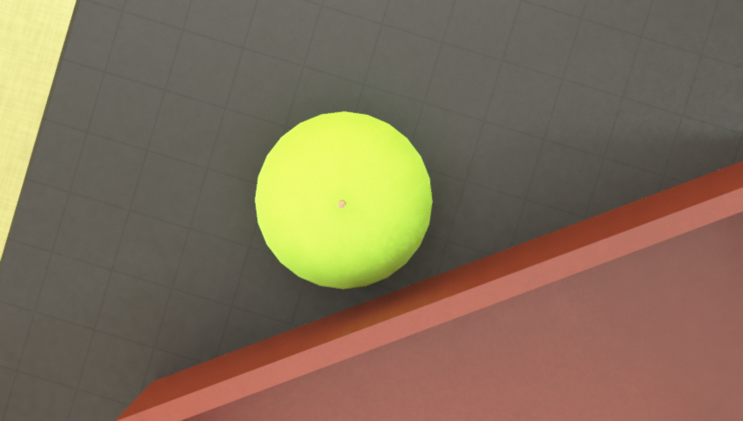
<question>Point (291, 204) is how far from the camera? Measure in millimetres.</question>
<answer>445 mm</answer>
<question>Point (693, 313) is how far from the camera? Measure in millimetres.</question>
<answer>496 mm</answer>
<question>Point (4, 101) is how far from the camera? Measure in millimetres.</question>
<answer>1349 mm</answer>
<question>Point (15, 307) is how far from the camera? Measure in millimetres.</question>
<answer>499 mm</answer>
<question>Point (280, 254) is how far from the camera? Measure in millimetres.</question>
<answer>457 mm</answer>
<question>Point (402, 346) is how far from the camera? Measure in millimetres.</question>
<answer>497 mm</answer>
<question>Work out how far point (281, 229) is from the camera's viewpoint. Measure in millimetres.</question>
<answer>449 mm</answer>
